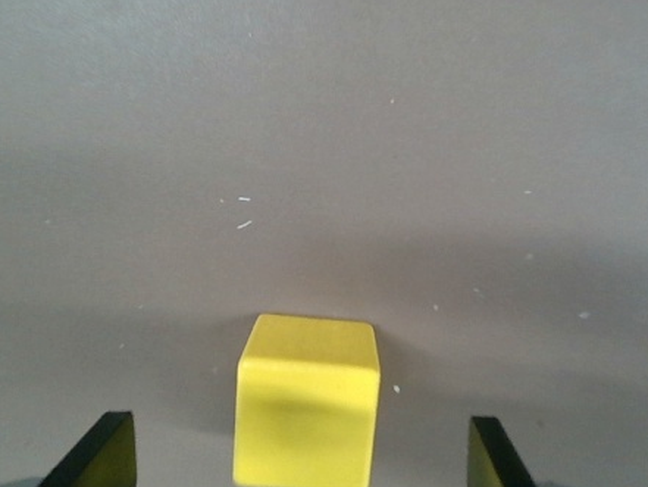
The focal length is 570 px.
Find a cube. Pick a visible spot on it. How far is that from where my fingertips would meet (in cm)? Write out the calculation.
Where the fingertips would meet: pixel (307, 430), depth ~ 16.4 cm
Cube: pixel (309, 371), depth ~ 19.8 cm
Forward = object depth - fingertip depth = 19.8 - 16.4 = 3.4 cm
Right of the fingertips ~ -0.1 cm
Down from the fingertips ~ -0.8 cm
Total distance = sqrt(forward**2 + right**2 + down**2) = sqrt(3.4**2 + (-0.1)**2 + (-0.8)**2) = 3.5 cm
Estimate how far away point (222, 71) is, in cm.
22.4
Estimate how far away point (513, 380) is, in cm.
24.5
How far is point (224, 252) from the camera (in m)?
0.24
